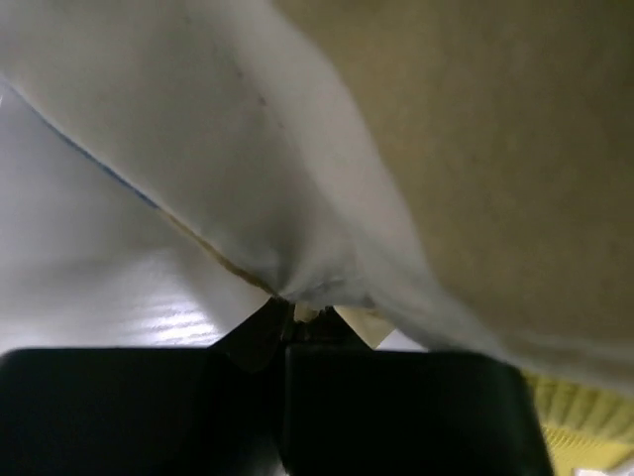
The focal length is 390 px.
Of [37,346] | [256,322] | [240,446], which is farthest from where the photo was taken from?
[37,346]

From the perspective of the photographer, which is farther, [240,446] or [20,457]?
[240,446]

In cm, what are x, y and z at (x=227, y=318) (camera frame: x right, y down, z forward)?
(-4.1, 3.5, 17.6)

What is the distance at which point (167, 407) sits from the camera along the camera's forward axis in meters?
0.03

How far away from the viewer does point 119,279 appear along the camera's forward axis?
0.479ft

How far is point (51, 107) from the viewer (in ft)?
0.36

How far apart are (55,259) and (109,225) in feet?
0.07

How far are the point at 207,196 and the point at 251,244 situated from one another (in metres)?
0.02

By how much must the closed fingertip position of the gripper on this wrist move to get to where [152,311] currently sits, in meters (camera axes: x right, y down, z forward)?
(-0.061, 0.012, 0.008)

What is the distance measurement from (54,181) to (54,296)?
3.9 centimetres

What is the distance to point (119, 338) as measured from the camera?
0.15 m

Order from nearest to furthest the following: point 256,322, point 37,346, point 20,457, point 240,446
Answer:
point 20,457 < point 240,446 < point 256,322 < point 37,346

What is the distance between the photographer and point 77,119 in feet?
0.37

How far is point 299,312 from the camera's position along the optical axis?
10.3cm

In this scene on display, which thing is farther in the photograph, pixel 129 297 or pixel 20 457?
pixel 129 297

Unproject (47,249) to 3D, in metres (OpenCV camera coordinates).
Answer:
(-0.090, 0.003, 0.128)

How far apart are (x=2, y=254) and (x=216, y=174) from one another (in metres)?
0.07

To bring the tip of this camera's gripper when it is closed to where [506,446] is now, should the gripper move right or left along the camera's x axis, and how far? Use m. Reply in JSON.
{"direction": "right", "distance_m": 0.020}

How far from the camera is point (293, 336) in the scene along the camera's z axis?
91 mm

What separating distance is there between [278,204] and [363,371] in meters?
0.10

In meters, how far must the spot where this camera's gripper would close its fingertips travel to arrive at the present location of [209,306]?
0.05

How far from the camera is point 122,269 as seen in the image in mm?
146

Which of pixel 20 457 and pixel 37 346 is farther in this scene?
pixel 37 346

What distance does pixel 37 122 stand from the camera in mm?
117

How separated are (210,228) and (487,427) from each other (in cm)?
12.1

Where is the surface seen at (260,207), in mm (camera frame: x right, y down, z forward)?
(-19, -12, 133)
